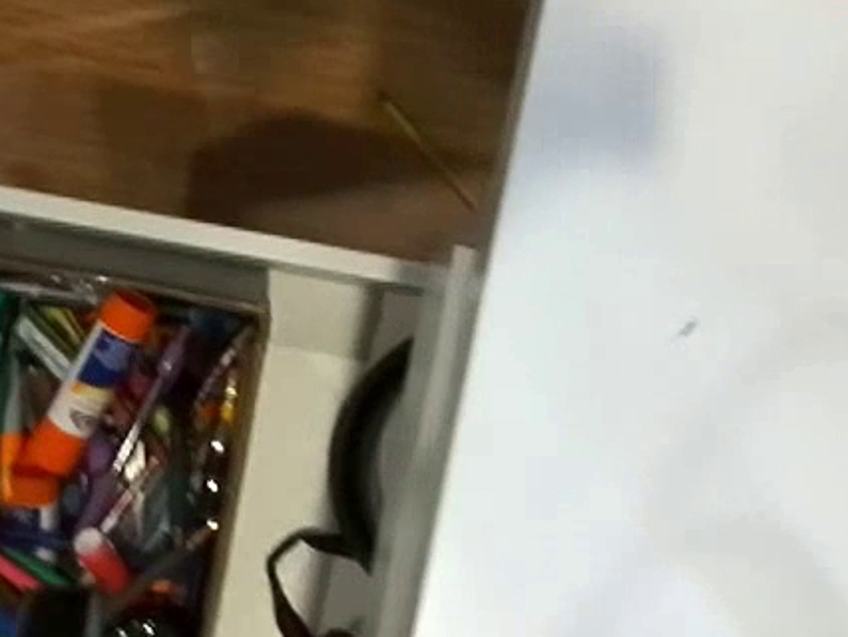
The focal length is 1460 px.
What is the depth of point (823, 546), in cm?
45.4
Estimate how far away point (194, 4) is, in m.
1.170
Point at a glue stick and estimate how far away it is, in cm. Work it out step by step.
Location: (122, 325)
Endpoints: (40, 473), (139, 295)
Size in the image = sqrt((139 - 40)^2 + (473 - 295)^2) = 204 px
True size: about 11.0 cm
Depth = focal length * true size / size in the image = 1460 * 11.0 / 204 = 78.7 cm
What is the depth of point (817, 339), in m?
0.449
